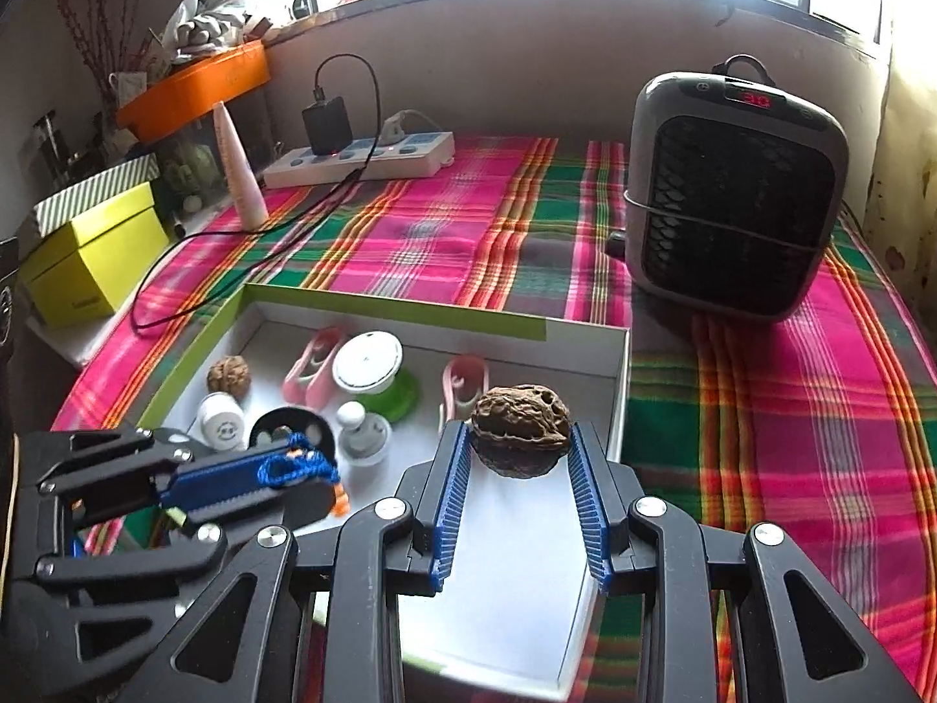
Relative to the walnut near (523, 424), the small space heater is on the right in the image.
From the camera's view, relative to the small space heater, the box near (508, 623) is on the left.
Considering only the image's vertical axis, the way the small space heater lies from the box near (508, 623) is up.
the on-screen vertical direction for getting the walnut to the box near (508, 623) is down
